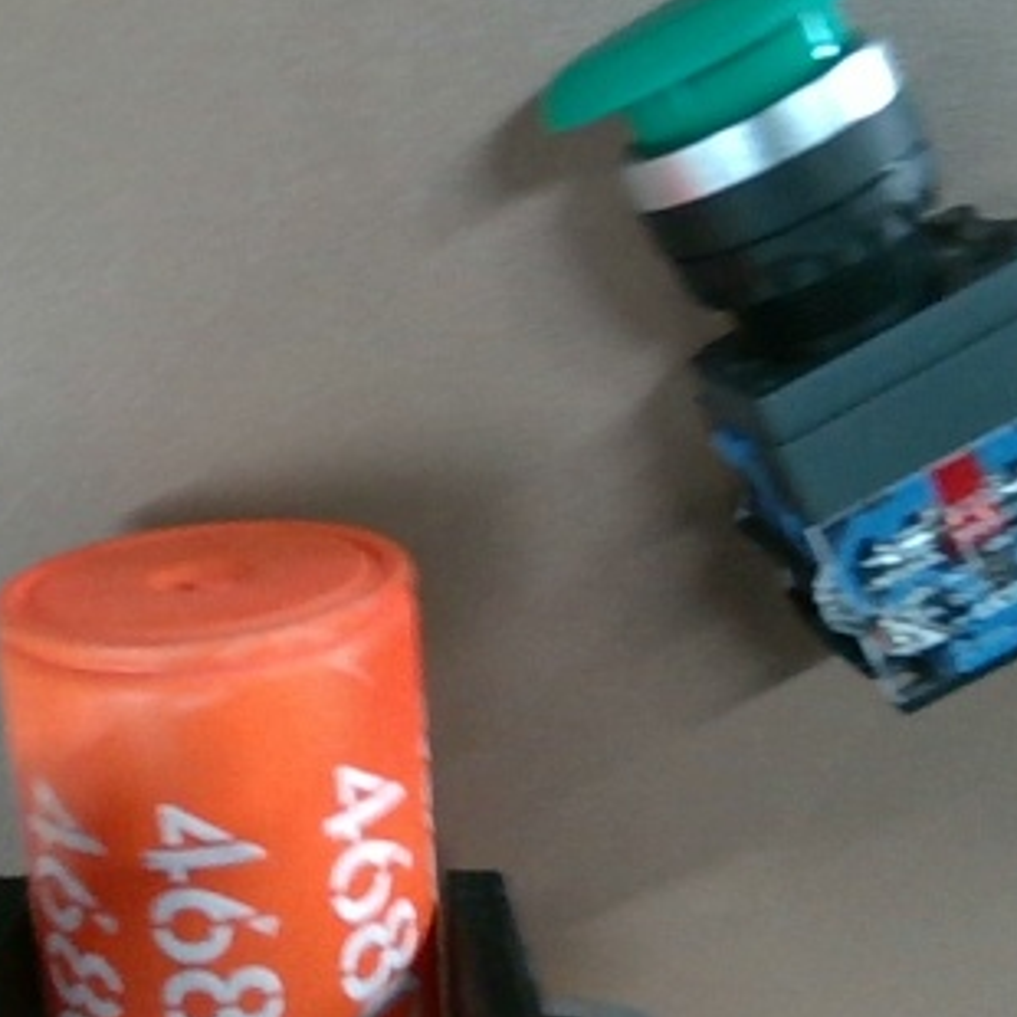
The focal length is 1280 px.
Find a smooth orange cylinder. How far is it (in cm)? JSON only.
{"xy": [211, 684], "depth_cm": 12.0}
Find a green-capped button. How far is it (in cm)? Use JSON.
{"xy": [746, 37], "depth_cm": 12.5}
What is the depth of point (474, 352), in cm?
15.7
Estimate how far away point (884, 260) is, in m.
0.131
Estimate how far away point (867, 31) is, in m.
0.150
